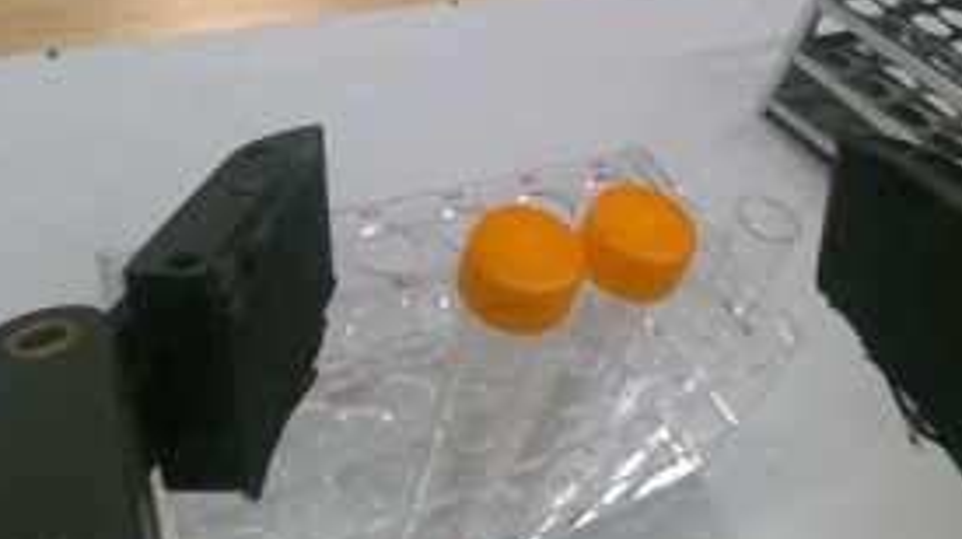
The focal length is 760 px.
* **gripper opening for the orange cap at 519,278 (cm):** 2
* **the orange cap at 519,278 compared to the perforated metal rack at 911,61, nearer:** orange cap
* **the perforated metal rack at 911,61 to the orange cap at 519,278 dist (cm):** 28
